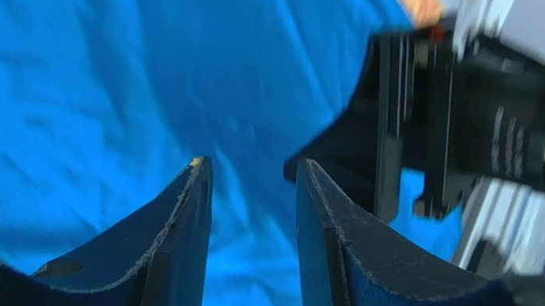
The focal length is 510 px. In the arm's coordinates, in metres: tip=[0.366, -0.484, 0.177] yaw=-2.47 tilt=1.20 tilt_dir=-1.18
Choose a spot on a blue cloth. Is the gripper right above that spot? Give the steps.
Blue cloth: at (68, 2)
Spot straight below the gripper: (81, 197)
Error right in the image ~ -0.019 m
Error up in the image ~ 0.107 m
Image right, in the arm's axes = (cos(yaw), sin(yaw)) = (cos(-2.47), sin(-2.47)) = (-0.783, -0.622)
Image up, in the arm's axes = (-sin(yaw), cos(yaw)) = (0.622, -0.783)
Move = error right * image right + error up * image up = -0.019 * (-0.783, -0.622) + 0.107 * (0.622, -0.783) = (0.081, -0.072) m
Target = tip + move = (0.366, -0.484) + (0.081, -0.072) = (0.447, -0.556) m
Length of the move = sqrt(0.081**2 + (-0.072)**2) = 0.108 m
Lined up (within 0.02 m)? 0.108 >= 0.02, so no
